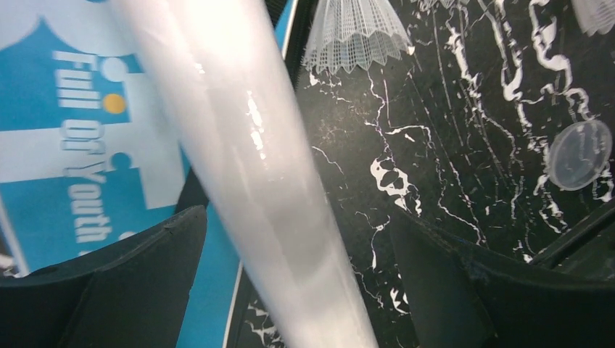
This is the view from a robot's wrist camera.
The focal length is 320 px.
If the two were slid sideways, each keeping its distance from the camera, until they overlapped in the picture, which of the white tube or the white shuttlecock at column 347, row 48 would be on top?
a) the white tube
b) the white shuttlecock

a

If things can only be pushed leftward in the camera's view, which of the white shuttlecock or the white tube should be pushed to widen the gap between them?
a) the white tube
b) the white shuttlecock

a

Seen from the camera, does reaching the white shuttlecock from its left put the hand between the white tube and the white shuttlecock?
a) no
b) yes

b

Suppose a depth sensor read the white shuttlecock as exactly as far away as the white tube, and the reading for the white tube was accurate. Was the reading for the white shuttlecock too high or too low?
a) too high
b) too low

b

